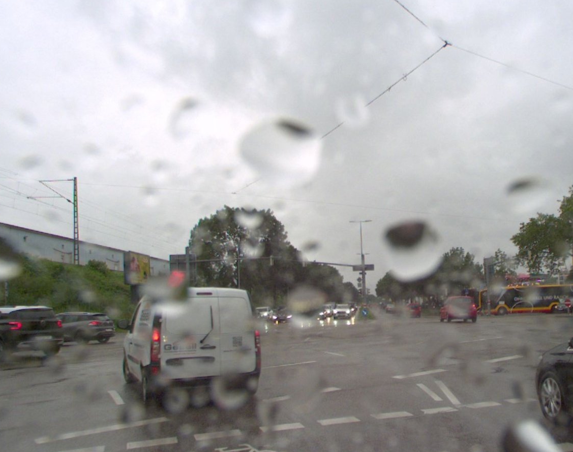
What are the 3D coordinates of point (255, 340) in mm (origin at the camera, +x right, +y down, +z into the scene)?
(-435, 1709, 7421)

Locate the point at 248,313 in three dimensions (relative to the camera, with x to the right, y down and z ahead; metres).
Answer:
(-0.54, 1.31, 7.46)

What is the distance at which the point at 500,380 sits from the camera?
8.28m

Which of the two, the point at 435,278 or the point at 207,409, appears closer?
the point at 207,409

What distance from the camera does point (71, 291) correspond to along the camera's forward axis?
37889 mm

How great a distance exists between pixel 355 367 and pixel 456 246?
68003 mm

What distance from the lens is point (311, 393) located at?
25.4 ft

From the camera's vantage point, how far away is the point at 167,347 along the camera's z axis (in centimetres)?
702

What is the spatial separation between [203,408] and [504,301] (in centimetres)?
5213

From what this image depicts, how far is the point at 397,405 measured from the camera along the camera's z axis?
266 inches

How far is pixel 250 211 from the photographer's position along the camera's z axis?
57357 mm

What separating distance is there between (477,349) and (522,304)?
44.1m

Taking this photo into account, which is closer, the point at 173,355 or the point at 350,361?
the point at 173,355

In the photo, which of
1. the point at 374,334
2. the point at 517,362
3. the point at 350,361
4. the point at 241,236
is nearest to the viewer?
the point at 517,362

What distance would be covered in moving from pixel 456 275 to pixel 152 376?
69639mm

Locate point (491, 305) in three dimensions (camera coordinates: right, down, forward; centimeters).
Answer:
(2310, 865, 5201)

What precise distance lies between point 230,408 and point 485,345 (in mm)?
9912

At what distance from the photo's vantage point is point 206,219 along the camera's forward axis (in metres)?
60.9

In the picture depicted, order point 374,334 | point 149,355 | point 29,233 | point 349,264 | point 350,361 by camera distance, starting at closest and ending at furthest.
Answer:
point 149,355
point 350,361
point 374,334
point 349,264
point 29,233

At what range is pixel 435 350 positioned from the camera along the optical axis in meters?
13.4

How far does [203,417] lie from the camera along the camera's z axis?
22.3ft

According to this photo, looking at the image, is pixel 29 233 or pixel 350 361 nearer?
pixel 350 361

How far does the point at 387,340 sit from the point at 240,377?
1034 centimetres
